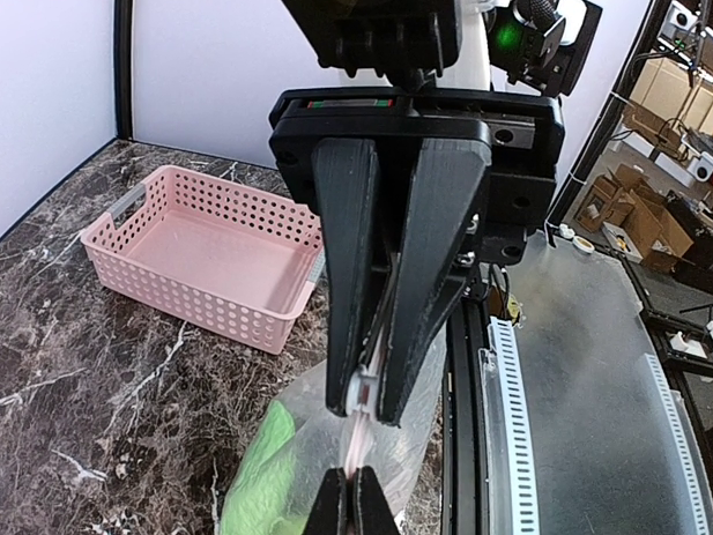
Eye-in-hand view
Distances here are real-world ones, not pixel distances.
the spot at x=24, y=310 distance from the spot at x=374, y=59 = 54.4 centimetres
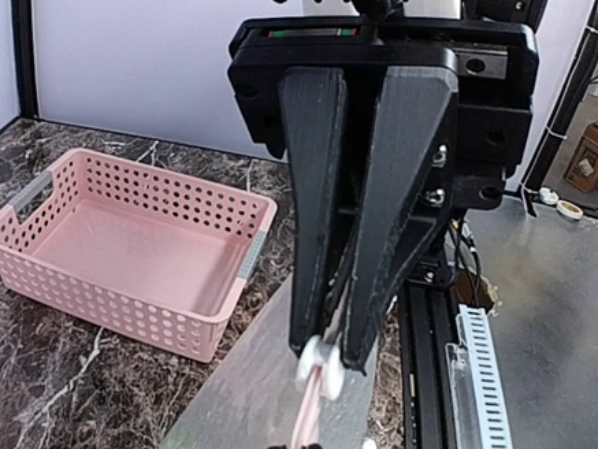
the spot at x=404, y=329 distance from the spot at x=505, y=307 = 17.1 centimetres
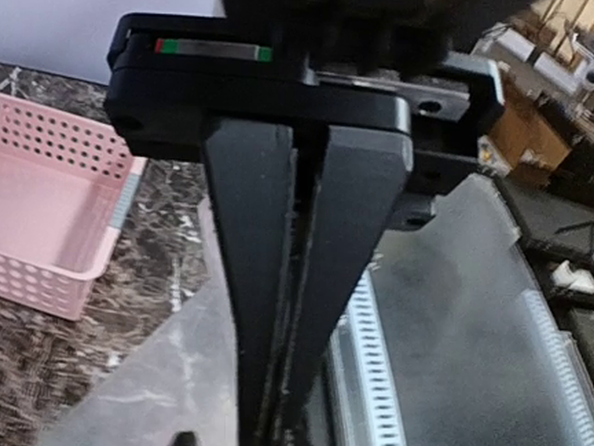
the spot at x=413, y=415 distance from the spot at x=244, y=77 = 47.0 centimetres
